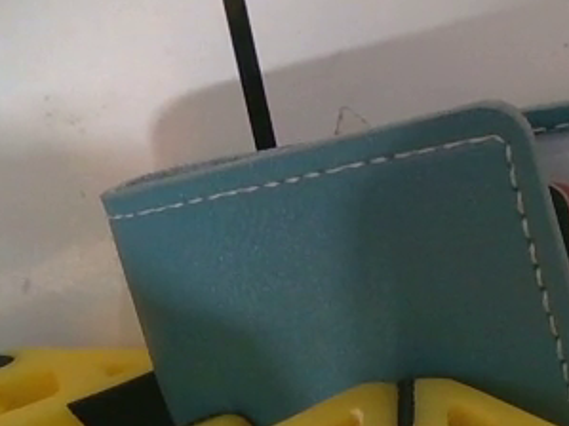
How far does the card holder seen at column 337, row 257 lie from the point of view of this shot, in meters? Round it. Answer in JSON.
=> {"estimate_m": 0.09}
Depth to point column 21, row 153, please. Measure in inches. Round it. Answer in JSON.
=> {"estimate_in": 6}
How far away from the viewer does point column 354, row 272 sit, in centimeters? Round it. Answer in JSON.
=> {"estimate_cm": 9}
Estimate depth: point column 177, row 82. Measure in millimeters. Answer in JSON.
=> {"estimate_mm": 122}
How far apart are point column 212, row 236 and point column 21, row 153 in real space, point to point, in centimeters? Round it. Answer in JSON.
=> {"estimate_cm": 6}
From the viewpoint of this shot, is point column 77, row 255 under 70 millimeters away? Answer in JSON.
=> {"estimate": false}
